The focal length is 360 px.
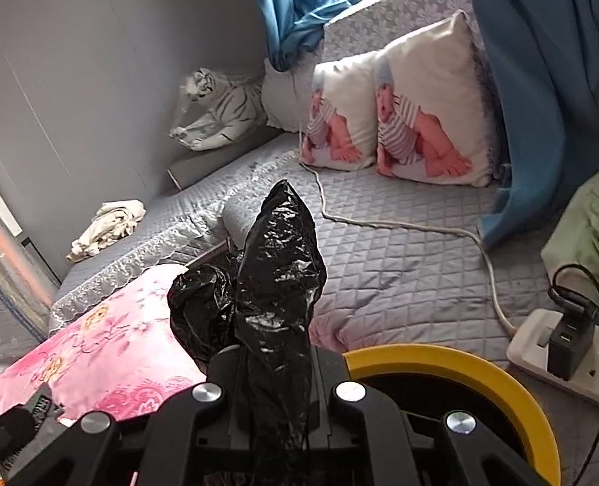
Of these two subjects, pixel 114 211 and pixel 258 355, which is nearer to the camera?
pixel 258 355

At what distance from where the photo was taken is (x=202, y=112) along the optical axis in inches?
79.70

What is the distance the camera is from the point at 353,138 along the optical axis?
107.8 cm

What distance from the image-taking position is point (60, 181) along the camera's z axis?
78.29 inches

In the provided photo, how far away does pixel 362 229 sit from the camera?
0.761 m

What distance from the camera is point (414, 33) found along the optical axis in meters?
0.749

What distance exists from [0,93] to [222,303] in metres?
2.657

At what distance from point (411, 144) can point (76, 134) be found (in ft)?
6.914

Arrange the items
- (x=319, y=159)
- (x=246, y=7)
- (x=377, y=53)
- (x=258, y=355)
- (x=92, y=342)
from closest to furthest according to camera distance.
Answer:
(x=258, y=355), (x=92, y=342), (x=377, y=53), (x=319, y=159), (x=246, y=7)

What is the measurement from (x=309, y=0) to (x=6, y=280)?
226.0 cm

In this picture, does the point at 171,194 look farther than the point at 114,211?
Yes

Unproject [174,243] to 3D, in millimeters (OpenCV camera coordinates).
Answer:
(-516, 6, 1429)

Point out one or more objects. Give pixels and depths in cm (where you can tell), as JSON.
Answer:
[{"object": "crumpled black plastic bag", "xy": [275, 270], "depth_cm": 10.1}, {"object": "power strip", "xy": [589, 363]}, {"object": "grey quilted bed", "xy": [396, 259], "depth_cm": 62.0}]

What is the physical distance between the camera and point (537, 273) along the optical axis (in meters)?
0.422

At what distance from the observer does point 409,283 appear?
1.804 ft

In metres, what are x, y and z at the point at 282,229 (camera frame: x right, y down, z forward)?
(-0.005, -0.004, 0.112)

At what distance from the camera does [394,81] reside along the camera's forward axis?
2.745 ft

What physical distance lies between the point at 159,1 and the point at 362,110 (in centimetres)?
185.4
